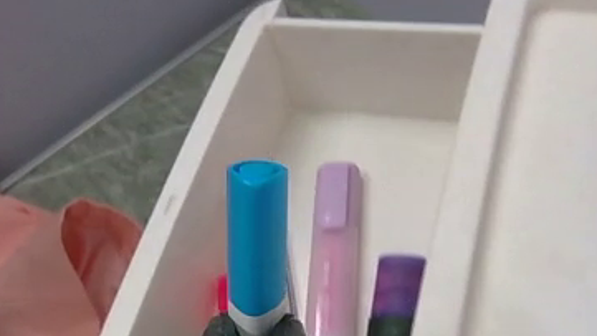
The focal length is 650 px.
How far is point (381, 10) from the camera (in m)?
0.64
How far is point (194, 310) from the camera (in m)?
0.32
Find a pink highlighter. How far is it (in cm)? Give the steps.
Position in the image: (339, 186)
Edges: (309, 270), (357, 272)
Span in the image = sqrt((357 - 309)^2 + (272 - 270)^2) = 48 px
Actual span: about 2.4 cm
Distance = focal length * actual span / span in the image = 650 * 2.4 / 48 = 32.5 cm
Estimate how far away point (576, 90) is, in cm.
26.5
